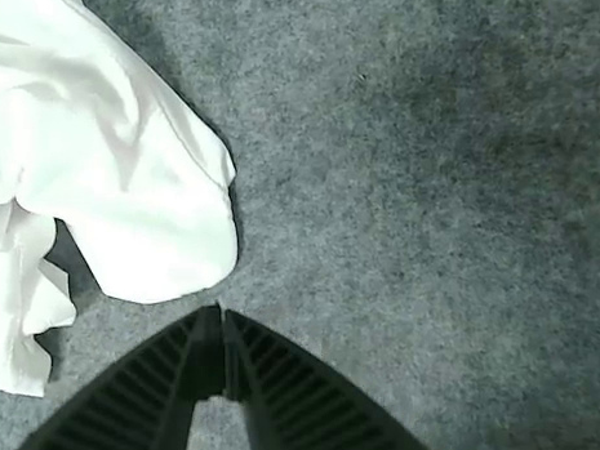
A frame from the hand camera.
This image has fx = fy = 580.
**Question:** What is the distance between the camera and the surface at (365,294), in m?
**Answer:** The camera is 0.256 m from the surface at (365,294).

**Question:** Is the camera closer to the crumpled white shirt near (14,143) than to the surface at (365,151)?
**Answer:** yes

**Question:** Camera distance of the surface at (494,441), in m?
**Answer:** It's about 0.251 m away.

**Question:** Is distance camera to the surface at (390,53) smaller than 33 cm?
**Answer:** yes

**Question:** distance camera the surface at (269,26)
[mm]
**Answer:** I'd say 260 mm.

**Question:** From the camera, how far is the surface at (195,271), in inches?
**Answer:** The depth is 10.0 in.

